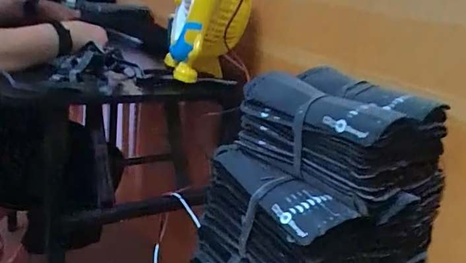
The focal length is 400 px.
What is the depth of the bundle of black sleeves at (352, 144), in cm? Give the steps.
Endpoints: (242, 105), (438, 172)
True size ≈ 27.4 cm
Size in pixels = √((438 − 242)² + (172 − 105)²) = 207 px
Distance from the camera = focal length × true size ÷ size in pixels = 400 × 27.4 ÷ 207 = 52.9 cm
